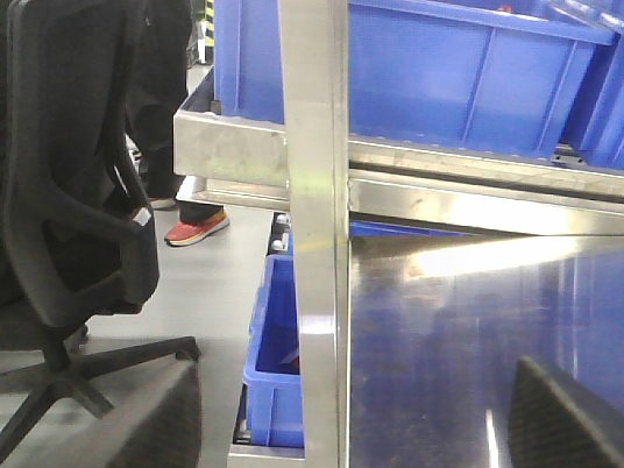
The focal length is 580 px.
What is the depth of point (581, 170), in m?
0.686
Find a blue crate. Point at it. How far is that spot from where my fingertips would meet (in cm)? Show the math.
Where the fingertips would meet: pixel (361, 396), depth ≈ 12.0 cm
Blue crate: pixel (273, 382), depth ≈ 86.5 cm
Forward = object depth - fingertip depth = 86.5 - 12.0 = 74.5 cm
Right of the fingertips ≈ -13.1 cm
Down from the fingertips ≈ 16.4 cm
Straight-line distance = sqrt(forward^2 + right^2 + down^2) = sqrt(74.5^2 + (-13.1)^2 + 16.4^2) = 77.4 cm
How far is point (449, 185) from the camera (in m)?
0.661
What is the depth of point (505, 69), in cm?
70.7
